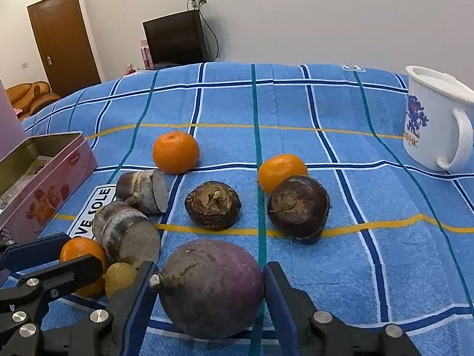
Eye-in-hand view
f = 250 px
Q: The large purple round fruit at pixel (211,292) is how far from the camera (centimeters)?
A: Maybe 9.5cm.
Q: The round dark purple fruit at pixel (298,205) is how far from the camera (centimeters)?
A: Maybe 15.7cm.
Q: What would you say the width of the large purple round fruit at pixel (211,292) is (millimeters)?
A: roughly 46mm
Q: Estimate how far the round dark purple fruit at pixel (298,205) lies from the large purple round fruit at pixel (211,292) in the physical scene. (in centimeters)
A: About 9.1cm apart.
